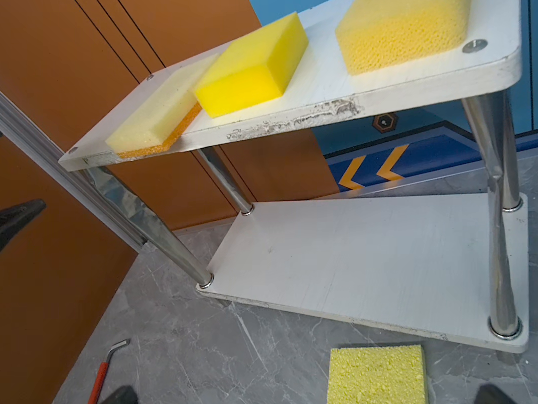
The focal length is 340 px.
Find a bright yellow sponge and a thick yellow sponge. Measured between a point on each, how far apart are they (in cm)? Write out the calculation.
Bright yellow sponge: at (248, 77), depth ≈ 24.7 cm
Thick yellow sponge: at (375, 387), depth ≈ 42.0 cm
Offset in the image plane ≈ 32.0 cm
Depth offset = 42.0 - 24.7 = 17.3 cm
Distance = √(offset in the image plane² + depth offset²) = √(32.0² + 17.3²) = 36.4 cm
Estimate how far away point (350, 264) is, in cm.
49.7
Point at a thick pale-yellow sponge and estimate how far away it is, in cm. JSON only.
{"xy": [163, 115], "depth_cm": 28.8}
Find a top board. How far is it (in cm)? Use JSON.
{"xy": [325, 97], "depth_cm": 21.6}
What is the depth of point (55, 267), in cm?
78.0
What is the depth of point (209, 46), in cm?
57.7
